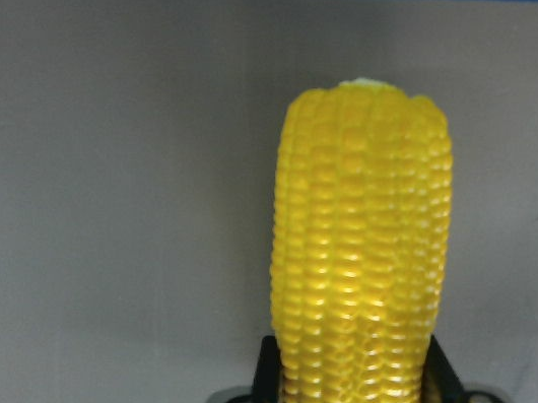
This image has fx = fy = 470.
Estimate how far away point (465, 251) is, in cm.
16.9
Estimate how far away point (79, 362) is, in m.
0.17
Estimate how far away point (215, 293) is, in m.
0.17
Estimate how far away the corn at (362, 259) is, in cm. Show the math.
Actual size ~ 4.9 cm
Endpoints: (272, 255), (444, 263)
Size in pixels = sqrt((444 - 272)**2 + (263 - 255)**2) = 172 px
Depth = focal length * actual size / size in pixels = 470 * 4.9 / 172 = 13.4 cm
